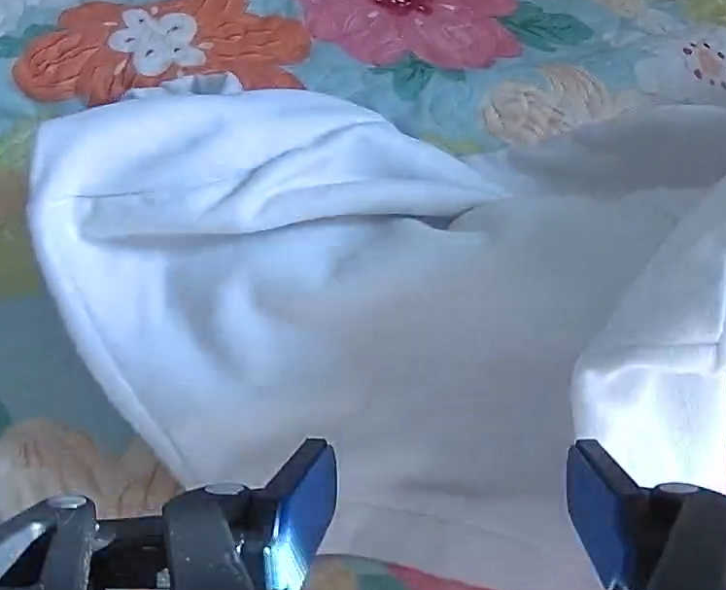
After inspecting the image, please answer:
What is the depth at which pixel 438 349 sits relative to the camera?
0.812 feet

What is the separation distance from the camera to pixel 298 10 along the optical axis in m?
0.436

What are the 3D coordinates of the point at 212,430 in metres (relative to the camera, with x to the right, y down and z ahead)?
(-0.052, 0.046, 0.242)

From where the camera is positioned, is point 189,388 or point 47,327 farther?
point 47,327

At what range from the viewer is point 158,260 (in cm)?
25.0

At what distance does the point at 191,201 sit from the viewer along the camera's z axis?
24.2 cm

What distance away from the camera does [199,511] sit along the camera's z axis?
9.5 cm

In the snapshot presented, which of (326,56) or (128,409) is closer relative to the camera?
(128,409)

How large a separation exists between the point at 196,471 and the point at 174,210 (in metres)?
0.089

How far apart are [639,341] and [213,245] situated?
0.149 metres

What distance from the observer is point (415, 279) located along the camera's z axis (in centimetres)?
25.3

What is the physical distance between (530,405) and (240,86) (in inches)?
9.58

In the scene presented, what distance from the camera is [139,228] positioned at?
0.790ft

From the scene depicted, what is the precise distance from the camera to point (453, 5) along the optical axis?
46.8 cm

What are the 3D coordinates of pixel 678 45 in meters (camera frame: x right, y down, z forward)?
(0.224, -0.181, 0.465)

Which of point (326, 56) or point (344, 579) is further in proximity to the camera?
point (326, 56)

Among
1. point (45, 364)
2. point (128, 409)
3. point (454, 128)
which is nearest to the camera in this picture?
point (128, 409)

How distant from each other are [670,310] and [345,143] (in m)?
0.142

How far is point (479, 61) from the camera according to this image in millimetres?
434

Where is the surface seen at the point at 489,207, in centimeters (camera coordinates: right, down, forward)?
(4.8, -3.4, 27.4)

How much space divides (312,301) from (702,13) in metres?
0.445

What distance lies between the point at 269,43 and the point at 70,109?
0.125m

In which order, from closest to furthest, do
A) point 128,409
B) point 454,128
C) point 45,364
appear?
point 128,409 < point 45,364 < point 454,128
